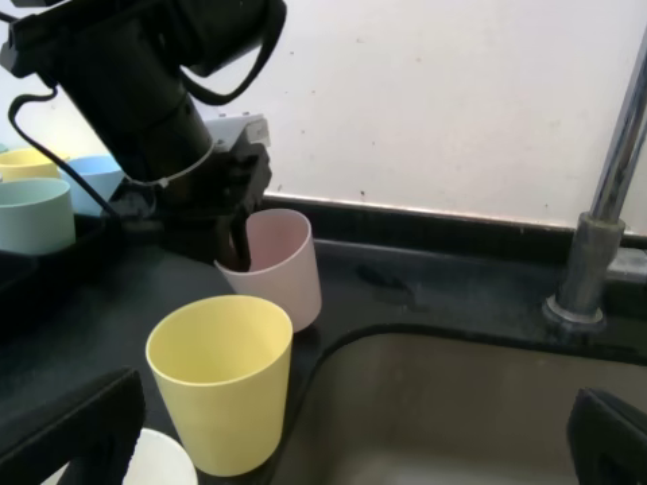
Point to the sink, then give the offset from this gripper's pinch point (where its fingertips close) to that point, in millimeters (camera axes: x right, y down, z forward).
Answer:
(468, 396), offset (119, 103, 275)

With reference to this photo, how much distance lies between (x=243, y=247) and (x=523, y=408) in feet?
0.89

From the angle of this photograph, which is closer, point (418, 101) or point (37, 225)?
point (37, 225)

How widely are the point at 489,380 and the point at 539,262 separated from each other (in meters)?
0.17

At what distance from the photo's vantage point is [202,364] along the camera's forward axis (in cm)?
27.4

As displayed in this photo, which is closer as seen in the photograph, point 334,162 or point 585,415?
point 585,415

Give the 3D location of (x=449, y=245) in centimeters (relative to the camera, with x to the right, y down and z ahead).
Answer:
(14.2, 0.4, 48.5)

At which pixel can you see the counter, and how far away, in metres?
(76, 303), 0.415 metres

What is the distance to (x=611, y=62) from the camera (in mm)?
394

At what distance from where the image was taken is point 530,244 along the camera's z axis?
0.46 metres

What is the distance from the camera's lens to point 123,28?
21.9 centimetres

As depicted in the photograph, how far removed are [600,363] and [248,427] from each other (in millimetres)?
291

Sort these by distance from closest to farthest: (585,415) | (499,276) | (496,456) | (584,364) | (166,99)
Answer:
(585,415) < (166,99) < (584,364) < (496,456) < (499,276)

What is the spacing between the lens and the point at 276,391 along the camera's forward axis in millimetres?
244

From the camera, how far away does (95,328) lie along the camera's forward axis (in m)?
0.38

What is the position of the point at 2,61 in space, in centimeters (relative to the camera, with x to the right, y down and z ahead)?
(-15.6, -8.8, 22.7)

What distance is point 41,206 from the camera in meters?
0.40

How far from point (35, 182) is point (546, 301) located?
1.659 ft

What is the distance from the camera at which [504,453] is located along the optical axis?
1.247 feet
